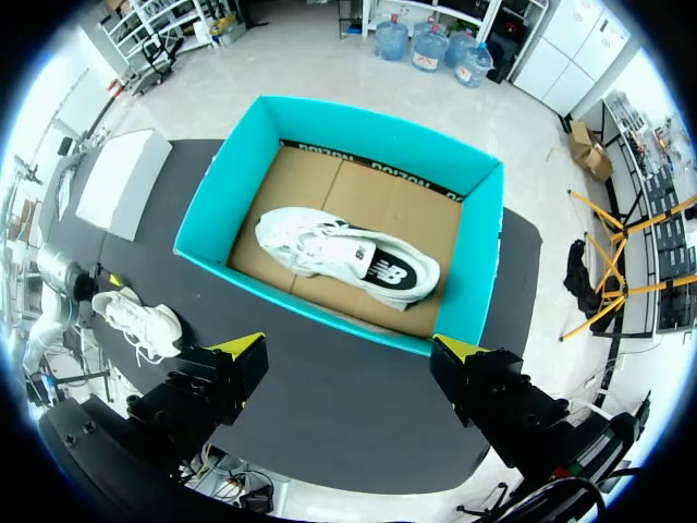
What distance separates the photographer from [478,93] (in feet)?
4.74

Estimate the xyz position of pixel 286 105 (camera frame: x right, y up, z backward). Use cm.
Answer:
(-10.3, 24.5, -30.4)

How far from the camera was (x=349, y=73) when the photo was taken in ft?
4.80

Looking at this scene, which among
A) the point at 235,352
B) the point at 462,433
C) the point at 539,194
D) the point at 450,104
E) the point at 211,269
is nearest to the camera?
the point at 235,352

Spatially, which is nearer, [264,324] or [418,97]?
[264,324]

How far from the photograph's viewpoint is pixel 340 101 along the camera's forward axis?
1393mm

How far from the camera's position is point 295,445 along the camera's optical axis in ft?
1.09

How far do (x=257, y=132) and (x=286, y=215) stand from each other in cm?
16.2

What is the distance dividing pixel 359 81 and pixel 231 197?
172.1 centimetres

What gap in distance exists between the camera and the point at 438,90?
4.693 ft

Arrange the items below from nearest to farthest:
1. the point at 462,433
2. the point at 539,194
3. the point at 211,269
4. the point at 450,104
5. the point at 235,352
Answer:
the point at 235,352, the point at 211,269, the point at 462,433, the point at 539,194, the point at 450,104

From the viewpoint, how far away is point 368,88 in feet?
4.67

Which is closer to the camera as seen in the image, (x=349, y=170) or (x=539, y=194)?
(x=349, y=170)

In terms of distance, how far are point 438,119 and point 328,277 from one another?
156.9 centimetres

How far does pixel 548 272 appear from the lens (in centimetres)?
116.0

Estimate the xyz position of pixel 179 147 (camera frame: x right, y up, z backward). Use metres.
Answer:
(-0.481, 0.306, -0.458)

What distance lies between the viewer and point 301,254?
0.31 metres

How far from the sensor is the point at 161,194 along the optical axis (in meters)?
0.43

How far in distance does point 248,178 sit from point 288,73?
6.111 feet

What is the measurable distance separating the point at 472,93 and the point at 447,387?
7.440 ft

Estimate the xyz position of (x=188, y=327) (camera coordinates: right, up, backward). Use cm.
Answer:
(-33.3, -14.5, -37.4)

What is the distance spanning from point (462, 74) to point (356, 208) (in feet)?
6.56

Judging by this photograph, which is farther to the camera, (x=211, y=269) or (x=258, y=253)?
(x=258, y=253)
